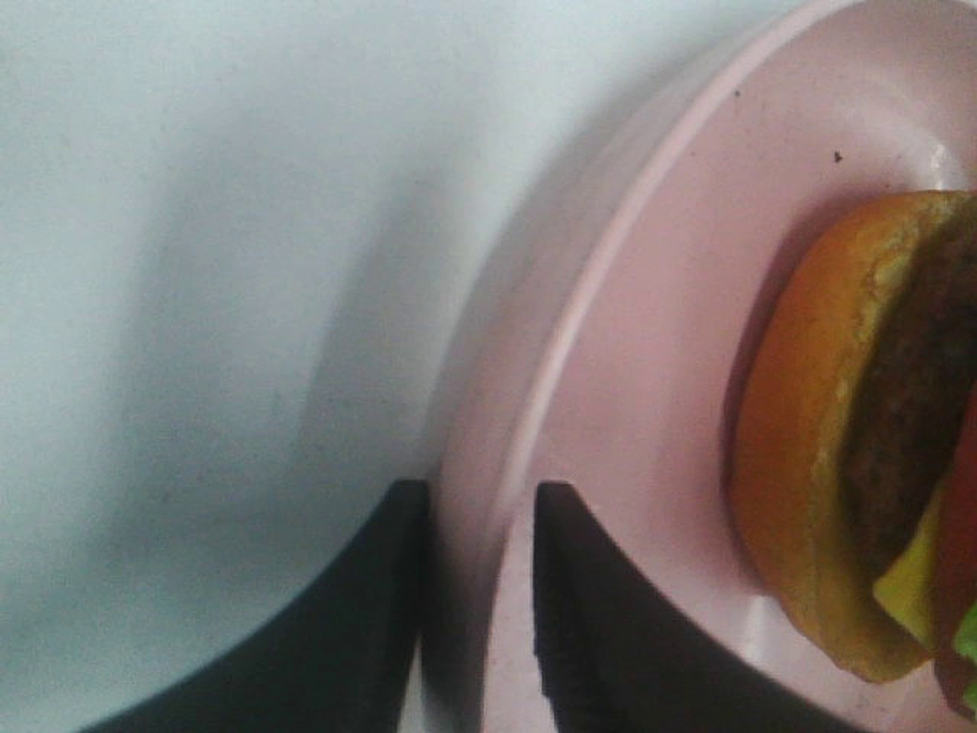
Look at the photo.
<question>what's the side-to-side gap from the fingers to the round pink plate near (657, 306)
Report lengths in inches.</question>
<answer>1.2in to the right, approximately.</answer>
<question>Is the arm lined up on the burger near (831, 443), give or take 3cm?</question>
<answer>no</answer>
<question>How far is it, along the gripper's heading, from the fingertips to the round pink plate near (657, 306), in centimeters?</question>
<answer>Estimated 2.7cm.</answer>
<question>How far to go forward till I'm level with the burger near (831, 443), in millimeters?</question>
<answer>About 12mm.</answer>
